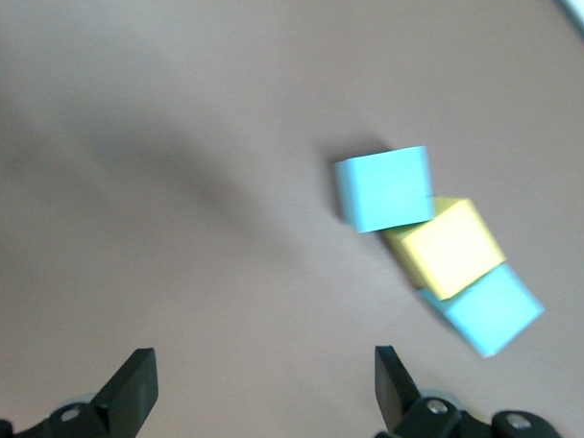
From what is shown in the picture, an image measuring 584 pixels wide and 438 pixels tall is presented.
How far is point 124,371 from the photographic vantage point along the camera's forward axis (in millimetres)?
128

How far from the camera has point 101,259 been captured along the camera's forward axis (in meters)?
0.344

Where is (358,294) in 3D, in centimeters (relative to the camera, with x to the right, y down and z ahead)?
(6.5, 7.4, 36.4)

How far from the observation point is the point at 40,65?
0.327m

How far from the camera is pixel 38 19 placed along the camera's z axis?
1.063 ft

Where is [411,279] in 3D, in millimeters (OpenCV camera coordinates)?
(118, 60, 366)

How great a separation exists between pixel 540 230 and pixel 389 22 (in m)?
0.253

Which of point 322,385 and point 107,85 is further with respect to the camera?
point 322,385

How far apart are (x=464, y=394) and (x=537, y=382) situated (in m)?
0.079

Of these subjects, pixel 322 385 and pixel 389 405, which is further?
pixel 322 385

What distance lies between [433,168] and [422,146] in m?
0.024

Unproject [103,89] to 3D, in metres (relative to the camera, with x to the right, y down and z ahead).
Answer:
(-0.170, -0.117, 0.332)

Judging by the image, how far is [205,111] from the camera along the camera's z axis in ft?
1.116

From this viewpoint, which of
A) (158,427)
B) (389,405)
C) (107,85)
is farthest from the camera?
(158,427)

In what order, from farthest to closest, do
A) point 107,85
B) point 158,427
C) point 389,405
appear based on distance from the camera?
point 158,427
point 107,85
point 389,405

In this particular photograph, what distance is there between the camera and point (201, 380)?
0.359 metres

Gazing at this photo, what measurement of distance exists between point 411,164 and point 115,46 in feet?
0.917

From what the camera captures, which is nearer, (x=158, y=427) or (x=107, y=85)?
(x=107, y=85)

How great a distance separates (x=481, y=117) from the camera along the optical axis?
0.358m

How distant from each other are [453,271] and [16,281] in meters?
0.390

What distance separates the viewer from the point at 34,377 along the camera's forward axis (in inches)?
13.72

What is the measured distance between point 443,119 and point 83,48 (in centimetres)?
33.9

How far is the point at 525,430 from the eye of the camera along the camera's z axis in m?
0.092
